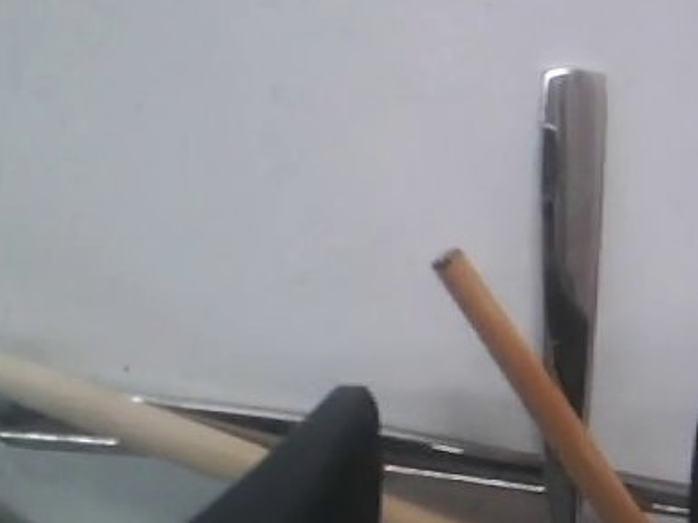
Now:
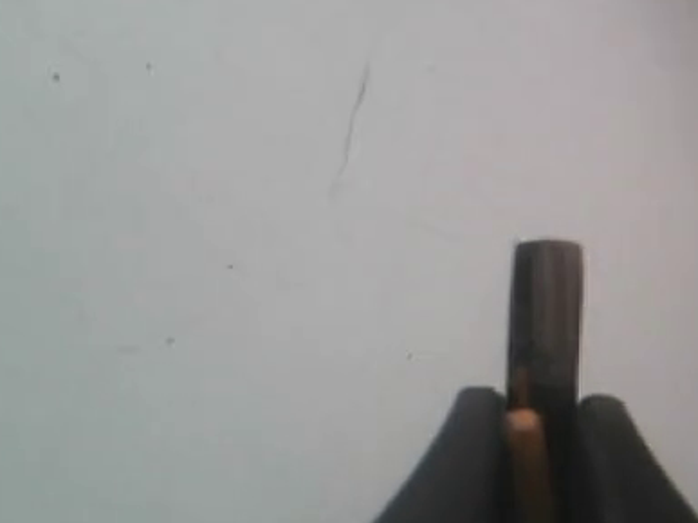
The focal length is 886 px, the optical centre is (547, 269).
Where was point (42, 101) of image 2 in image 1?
out of view
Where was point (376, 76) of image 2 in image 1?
out of view
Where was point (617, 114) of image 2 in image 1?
out of view
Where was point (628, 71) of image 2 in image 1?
out of view
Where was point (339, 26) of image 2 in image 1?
out of view
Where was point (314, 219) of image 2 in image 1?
out of view
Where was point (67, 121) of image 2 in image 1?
out of view
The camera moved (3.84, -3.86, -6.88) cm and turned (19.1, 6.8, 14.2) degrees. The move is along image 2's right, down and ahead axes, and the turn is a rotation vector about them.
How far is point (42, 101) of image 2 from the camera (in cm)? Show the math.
In image 1: out of view, so can't triangulate
Estimated depth ≈ 21.1 cm
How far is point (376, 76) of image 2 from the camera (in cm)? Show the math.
In image 1: out of view, so can't triangulate
Estimated depth ≈ 23.7 cm
